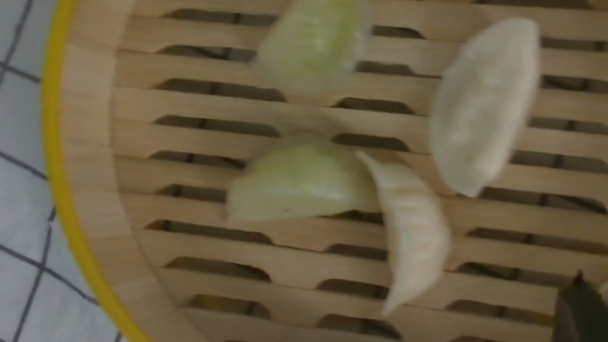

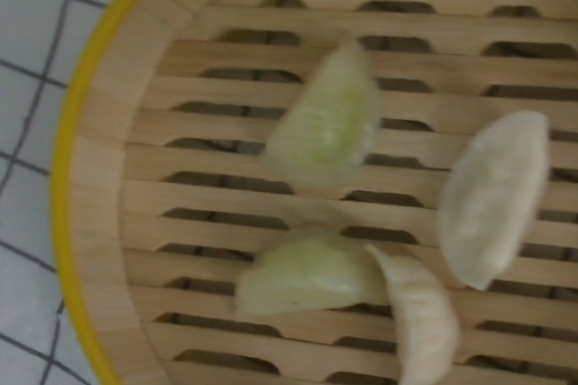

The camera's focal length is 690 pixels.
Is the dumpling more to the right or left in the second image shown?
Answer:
right
